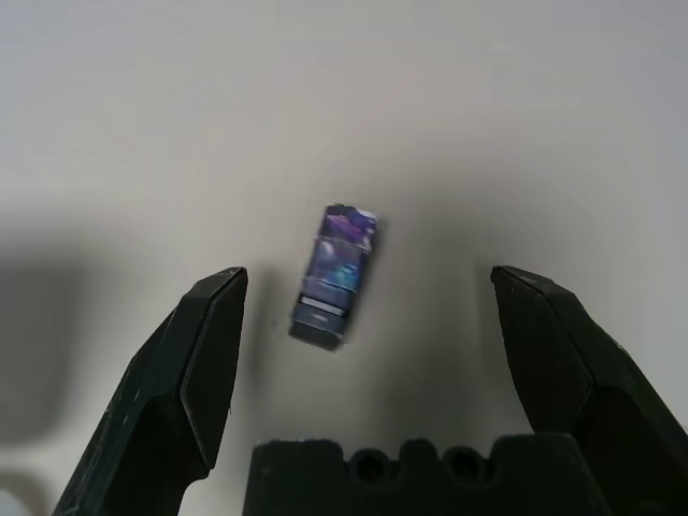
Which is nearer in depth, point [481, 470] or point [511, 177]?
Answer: Point [481, 470]
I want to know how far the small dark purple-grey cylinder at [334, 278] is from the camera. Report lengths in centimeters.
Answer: 13.4cm
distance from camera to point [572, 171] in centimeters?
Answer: 15.3cm
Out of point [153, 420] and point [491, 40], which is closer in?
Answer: Point [153, 420]
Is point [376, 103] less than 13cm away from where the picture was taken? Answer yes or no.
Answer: No
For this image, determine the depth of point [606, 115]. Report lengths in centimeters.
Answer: 15.9cm
